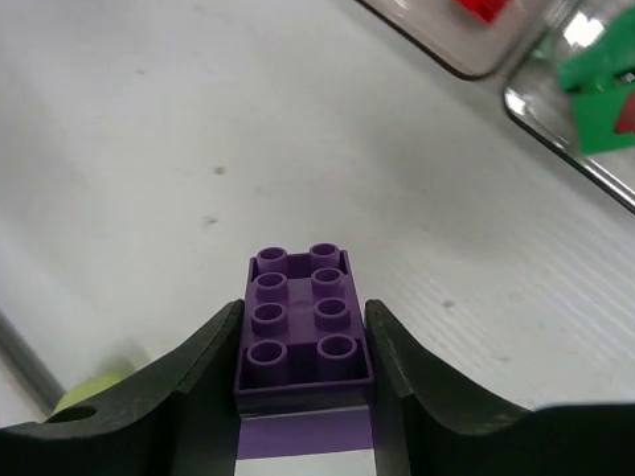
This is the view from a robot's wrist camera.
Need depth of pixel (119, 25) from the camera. 27.9cm
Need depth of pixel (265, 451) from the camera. 13.4cm
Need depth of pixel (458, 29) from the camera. 20.3cm
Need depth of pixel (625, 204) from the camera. 18.8cm
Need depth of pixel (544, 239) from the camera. 20.3cm
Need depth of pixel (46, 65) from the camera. 30.9cm
